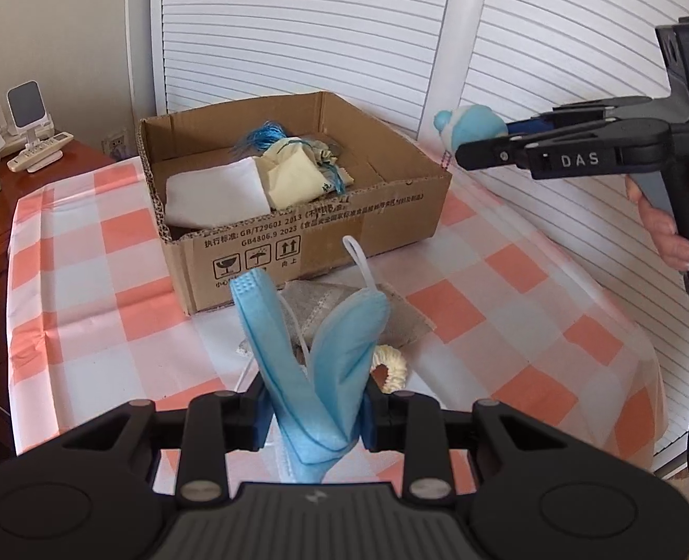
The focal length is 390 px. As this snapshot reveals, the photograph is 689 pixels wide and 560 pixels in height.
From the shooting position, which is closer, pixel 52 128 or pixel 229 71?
pixel 52 128

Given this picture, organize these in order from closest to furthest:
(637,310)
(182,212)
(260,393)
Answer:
(260,393) → (182,212) → (637,310)

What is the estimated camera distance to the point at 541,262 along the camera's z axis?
0.399 m

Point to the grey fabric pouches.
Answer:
(335, 298)

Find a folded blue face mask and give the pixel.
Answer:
(320, 351)

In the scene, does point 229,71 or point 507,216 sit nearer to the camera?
point 507,216

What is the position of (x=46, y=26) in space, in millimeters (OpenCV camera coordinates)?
(-655, -581, 541)

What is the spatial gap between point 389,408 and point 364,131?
0.396 meters

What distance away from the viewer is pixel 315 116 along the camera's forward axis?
50.4 centimetres

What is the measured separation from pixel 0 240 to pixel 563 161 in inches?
24.72

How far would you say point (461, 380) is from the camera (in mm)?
282

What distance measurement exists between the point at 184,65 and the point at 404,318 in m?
0.868

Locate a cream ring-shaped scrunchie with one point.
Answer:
(390,369)

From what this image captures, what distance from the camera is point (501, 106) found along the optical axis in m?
0.491

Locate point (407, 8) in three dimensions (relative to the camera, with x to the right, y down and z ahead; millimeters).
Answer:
(107, -425, 499)

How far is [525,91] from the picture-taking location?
45.7 cm

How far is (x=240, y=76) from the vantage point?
2.433ft

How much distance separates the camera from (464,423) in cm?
9.5

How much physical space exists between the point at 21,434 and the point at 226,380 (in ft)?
0.549

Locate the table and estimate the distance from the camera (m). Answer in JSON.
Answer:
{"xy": [84, 298], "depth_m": 0.279}

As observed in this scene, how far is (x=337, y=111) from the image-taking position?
1.563 feet
